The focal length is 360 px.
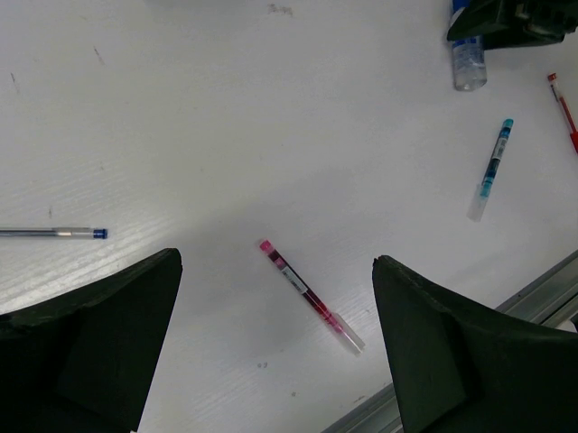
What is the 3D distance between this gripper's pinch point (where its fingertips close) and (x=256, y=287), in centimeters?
17.3

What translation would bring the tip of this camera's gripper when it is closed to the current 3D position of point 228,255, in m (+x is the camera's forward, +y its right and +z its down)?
(0.160, -0.047, 0.015)

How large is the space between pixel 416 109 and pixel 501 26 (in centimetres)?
10.5

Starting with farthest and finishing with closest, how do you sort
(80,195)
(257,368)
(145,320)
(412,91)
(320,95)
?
(412,91) > (320,95) > (257,368) > (80,195) > (145,320)

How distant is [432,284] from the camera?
10.6 centimetres

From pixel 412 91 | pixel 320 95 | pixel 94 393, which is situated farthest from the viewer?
pixel 412 91

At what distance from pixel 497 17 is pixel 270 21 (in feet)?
0.71

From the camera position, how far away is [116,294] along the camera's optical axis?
0.10 m

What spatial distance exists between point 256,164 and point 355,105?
0.414 ft

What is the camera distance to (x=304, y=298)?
0.33 meters

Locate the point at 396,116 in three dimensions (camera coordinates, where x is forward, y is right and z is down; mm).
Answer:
(382, 116, -111)

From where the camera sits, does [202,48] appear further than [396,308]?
Yes

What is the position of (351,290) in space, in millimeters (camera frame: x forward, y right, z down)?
(346, 61, 69)

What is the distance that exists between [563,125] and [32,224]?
2.008ft

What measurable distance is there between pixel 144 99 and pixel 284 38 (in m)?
0.15

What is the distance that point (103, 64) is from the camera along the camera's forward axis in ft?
0.95

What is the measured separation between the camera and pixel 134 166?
0.955 feet

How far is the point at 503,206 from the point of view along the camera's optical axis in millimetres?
422

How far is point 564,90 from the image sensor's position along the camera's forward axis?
47.8cm

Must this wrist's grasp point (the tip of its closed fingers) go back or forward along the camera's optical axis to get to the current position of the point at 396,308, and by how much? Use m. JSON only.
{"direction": "back", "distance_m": 0.033}

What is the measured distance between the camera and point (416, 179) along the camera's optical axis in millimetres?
383

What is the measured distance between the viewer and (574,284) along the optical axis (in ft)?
1.54

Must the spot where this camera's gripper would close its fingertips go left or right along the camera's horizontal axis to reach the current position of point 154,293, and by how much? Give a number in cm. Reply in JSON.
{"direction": "left", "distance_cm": 4.1}

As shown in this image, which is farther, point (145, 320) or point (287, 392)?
point (287, 392)

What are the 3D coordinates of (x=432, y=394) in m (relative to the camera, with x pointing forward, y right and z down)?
(0.087, 0.035, 0.043)

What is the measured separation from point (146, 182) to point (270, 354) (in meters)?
0.18

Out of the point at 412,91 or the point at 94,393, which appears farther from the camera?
the point at 412,91
